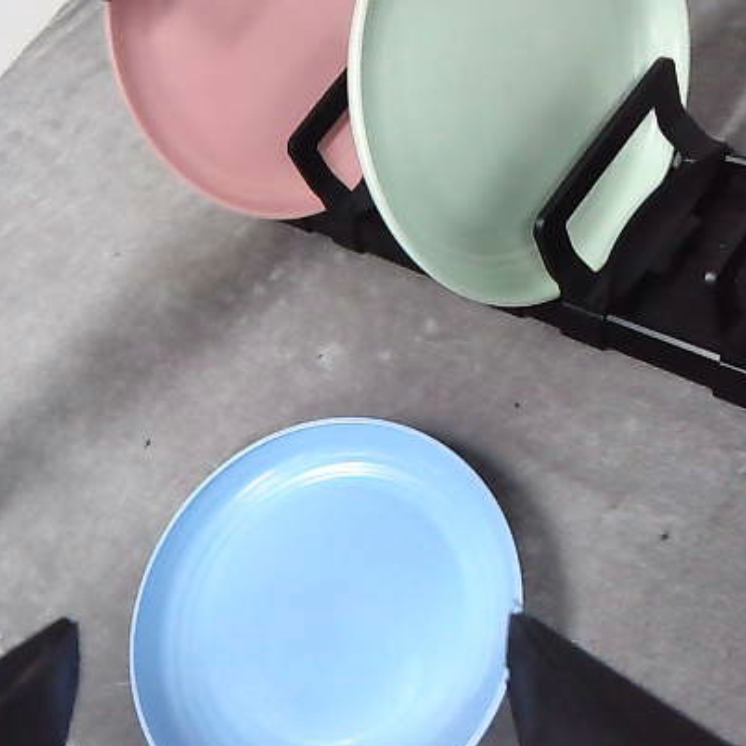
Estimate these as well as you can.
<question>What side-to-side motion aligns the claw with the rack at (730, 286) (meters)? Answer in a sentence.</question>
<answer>To be in line with the rack at (730, 286), the fingertips should slide 0.176 meters right.</answer>
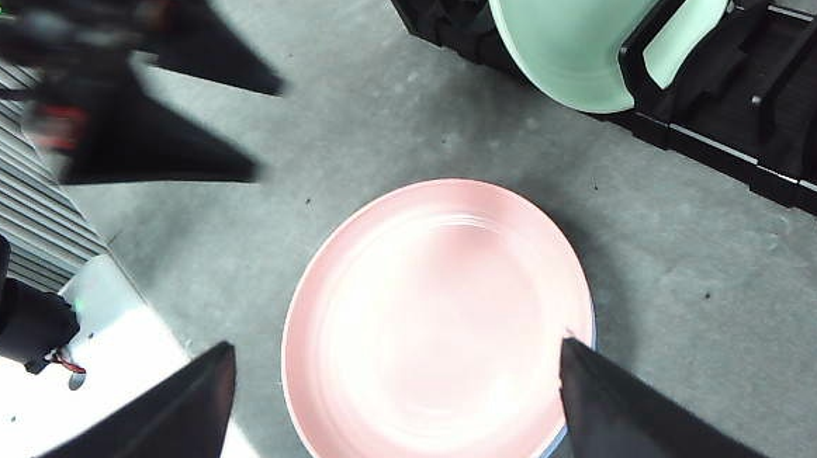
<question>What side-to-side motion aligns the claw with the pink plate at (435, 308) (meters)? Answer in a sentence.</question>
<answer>To be in line with the pink plate at (435, 308), the fingertips should slide 0.026 meters right.</answer>
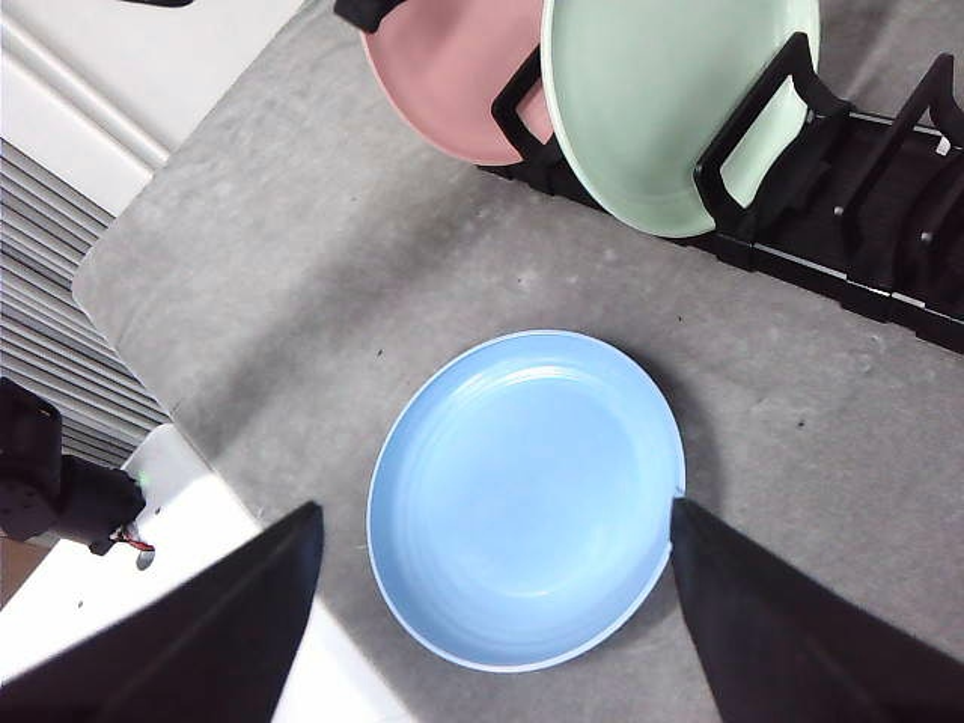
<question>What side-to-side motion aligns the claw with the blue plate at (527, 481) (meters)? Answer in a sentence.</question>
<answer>To be in line with the blue plate at (527, 481), the fingertips should slide 0.020 meters right.</answer>
